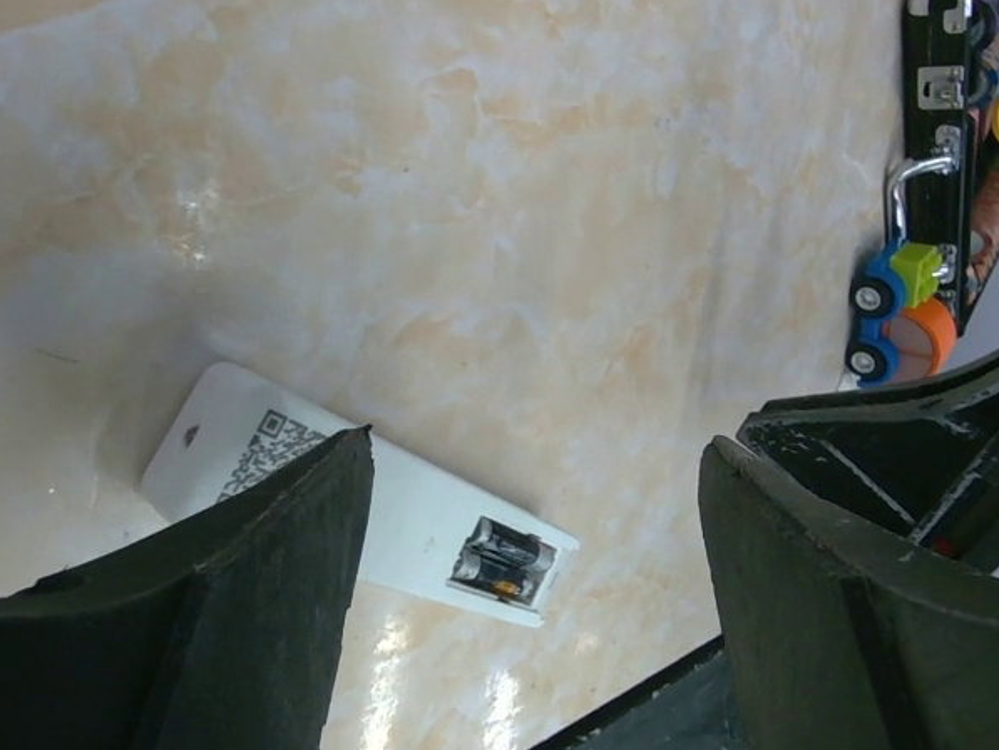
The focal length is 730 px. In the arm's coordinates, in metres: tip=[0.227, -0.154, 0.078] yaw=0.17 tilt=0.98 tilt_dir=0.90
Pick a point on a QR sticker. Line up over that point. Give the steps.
QR sticker: pixel (283, 439)
Spot straight below the gripper: (341, 385)
Error right in the picture ≈ -0.028 m
Error up in the picture ≈ 0.000 m
Picture right, in the arm's axes = (cos(yaw), sin(yaw)) = (cos(0.17), sin(0.17)) = (0.986, 0.169)
Picture up, in the arm's axes = (-sin(yaw), cos(yaw)) = (-0.169, 0.986)
Move = error right × picture right + error up × picture up = -0.028 × (0.986, 0.169) + 0.000 × (-0.169, 0.986) = (-0.028, -0.005) m
Goal = tip + move = (0.227, -0.154) + (-0.028, -0.005) = (0.199, -0.159) m
Distance to move = √((-0.028)² + (-0.005)²) = 0.028 m
Lined up before the move (within 0.02 m)? 0.028 ≥ 0.02, so no
